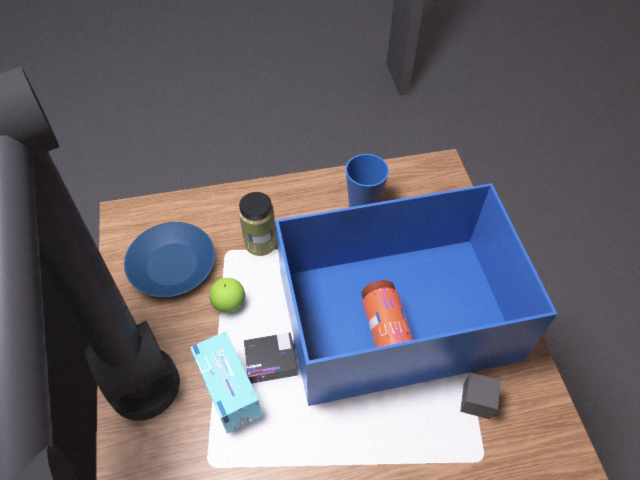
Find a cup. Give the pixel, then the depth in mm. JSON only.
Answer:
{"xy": [365, 174], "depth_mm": 1175}

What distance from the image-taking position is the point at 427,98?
7.514 ft

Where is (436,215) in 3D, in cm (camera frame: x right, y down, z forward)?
(20.8, -4.4, 105.9)

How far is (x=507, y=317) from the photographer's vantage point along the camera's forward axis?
1.045 m

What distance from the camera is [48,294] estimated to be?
1.200m

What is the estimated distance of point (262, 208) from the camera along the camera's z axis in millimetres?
1045

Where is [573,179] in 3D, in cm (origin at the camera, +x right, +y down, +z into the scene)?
(88.0, -21.0, 205.5)

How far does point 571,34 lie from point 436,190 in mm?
1717

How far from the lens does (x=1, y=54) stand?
95.81 inches

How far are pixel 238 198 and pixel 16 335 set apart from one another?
70.5cm

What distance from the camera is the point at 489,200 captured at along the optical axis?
3.395 feet

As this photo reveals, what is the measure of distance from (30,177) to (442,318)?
717 mm

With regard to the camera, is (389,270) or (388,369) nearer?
(388,369)

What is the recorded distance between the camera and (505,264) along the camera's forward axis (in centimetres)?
101.5

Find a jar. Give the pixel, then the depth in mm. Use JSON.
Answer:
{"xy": [258, 223], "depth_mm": 1049}

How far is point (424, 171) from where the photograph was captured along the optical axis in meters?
1.266

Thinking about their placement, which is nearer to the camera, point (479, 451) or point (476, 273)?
point (479, 451)

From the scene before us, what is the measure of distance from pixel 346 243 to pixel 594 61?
6.162ft

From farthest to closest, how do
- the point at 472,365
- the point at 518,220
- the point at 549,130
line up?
the point at 549,130, the point at 518,220, the point at 472,365
